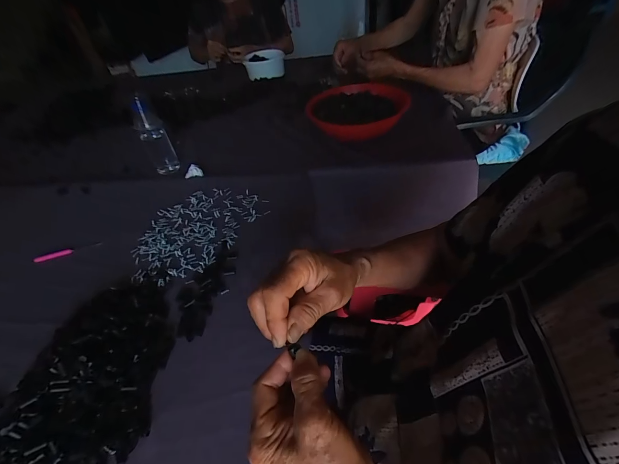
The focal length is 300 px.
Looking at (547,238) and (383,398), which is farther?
(383,398)

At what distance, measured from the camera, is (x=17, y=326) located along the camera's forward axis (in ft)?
1.503

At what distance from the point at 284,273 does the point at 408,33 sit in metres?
1.076

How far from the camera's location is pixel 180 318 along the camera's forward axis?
0.429 metres

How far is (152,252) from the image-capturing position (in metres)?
0.533

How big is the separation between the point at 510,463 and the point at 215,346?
330mm

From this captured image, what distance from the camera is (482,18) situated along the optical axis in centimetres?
66.3

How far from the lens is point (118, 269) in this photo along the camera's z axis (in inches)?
20.08

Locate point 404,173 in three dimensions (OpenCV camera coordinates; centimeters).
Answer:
(21.2, -13.0, 66.4)

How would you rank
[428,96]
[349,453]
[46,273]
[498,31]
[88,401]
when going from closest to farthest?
[349,453]
[88,401]
[46,273]
[498,31]
[428,96]

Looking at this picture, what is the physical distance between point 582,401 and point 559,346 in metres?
0.030

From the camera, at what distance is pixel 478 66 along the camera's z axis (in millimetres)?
714

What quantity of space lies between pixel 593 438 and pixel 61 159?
1.188 meters

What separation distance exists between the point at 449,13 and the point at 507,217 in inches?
29.81

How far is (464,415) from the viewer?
9.02 inches

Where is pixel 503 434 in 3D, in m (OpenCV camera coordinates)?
(0.125, 0.130, 0.192)

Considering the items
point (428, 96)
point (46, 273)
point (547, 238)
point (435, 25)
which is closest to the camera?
point (547, 238)

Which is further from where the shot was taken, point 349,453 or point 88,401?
point 88,401

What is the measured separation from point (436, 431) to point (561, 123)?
6.890ft

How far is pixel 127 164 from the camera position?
31.95 inches

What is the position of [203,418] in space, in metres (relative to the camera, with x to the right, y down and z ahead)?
(-0.121, 0.212, 0.338)

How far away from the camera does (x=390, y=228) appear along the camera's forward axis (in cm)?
72.4

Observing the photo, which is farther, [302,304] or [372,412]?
[372,412]
